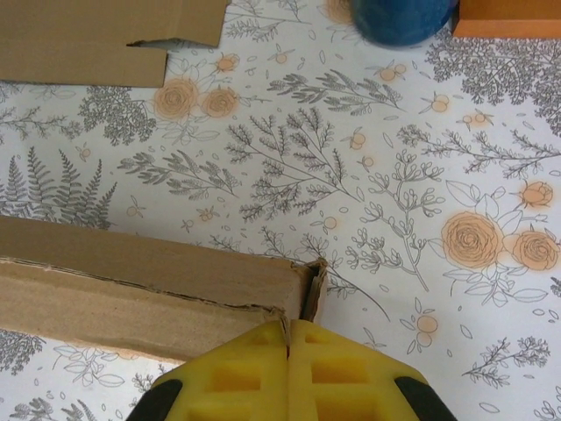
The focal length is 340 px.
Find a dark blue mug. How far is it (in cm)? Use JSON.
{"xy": [388, 22], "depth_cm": 25.0}
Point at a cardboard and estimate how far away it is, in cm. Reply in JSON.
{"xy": [57, 274], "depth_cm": 10.2}
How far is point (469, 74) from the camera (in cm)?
26.3
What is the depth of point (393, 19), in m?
0.25
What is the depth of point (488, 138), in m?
0.25
